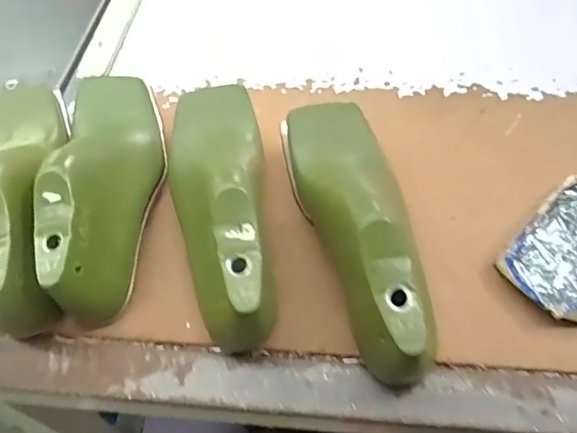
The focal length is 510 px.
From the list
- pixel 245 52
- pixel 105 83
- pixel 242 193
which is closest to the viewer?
pixel 242 193

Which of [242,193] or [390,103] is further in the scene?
[390,103]

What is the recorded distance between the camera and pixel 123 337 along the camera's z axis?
39.6 centimetres

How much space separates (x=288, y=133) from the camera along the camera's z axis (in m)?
0.443

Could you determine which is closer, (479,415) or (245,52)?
(479,415)

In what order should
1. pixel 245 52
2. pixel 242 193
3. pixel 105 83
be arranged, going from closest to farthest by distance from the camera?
pixel 242 193 < pixel 105 83 < pixel 245 52

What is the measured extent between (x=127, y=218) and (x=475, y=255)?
27.9 centimetres

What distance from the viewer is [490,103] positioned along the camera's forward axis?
1.679 feet

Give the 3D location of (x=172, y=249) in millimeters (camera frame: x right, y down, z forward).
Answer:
(-97, 27, 431)

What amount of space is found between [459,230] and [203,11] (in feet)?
1.385

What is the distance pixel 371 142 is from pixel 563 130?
0.230m

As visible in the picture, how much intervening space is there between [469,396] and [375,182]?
0.171 meters

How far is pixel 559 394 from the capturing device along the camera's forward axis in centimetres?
34.4

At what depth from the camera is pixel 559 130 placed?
518mm

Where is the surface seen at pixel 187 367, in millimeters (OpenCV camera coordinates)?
(-74, 110, 375)

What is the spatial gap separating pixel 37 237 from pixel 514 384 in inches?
13.37

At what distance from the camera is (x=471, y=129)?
0.500 m

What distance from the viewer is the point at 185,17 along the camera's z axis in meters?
0.638

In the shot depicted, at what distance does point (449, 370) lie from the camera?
0.363 metres

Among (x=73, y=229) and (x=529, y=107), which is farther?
(x=529, y=107)

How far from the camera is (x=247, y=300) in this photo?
1.032 ft

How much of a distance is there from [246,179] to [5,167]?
0.597 ft

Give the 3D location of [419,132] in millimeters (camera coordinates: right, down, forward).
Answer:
(128, -82, 504)
